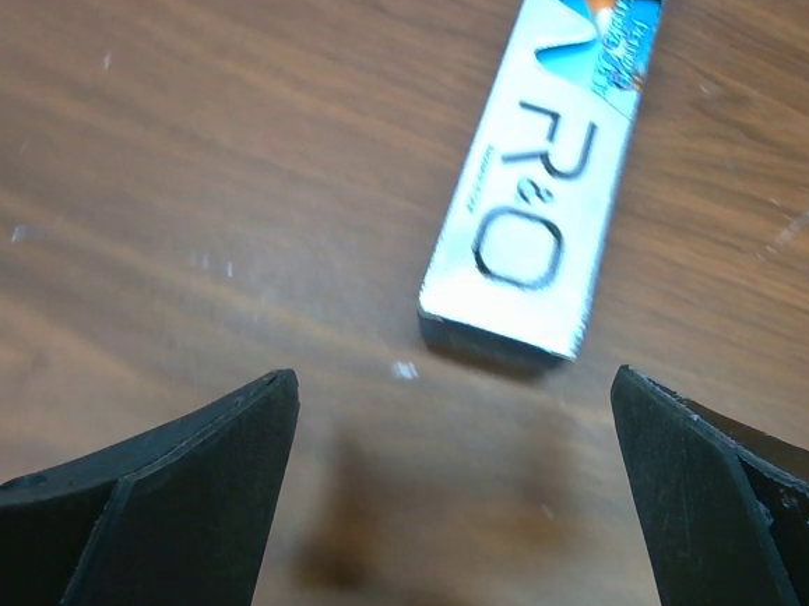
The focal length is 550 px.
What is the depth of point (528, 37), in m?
0.182
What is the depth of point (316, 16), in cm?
22.7
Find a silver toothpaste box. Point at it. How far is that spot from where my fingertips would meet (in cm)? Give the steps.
Where the fingertips would meet: at (453, 383), depth ≈ 14.9 cm
Silver toothpaste box: at (513, 267), depth ≈ 16.1 cm
Ahead = object depth - fingertip depth = 16.1 - 14.9 = 1.2 cm
Right of the fingertips ≈ 1.8 cm
Down from the fingertips ≈ -3.2 cm
Distance = sqrt(ahead^2 + right^2 + down^2) = sqrt(1.2^2 + 1.8^2 + (-3.2)^2) = 3.9 cm
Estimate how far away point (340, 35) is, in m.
0.226
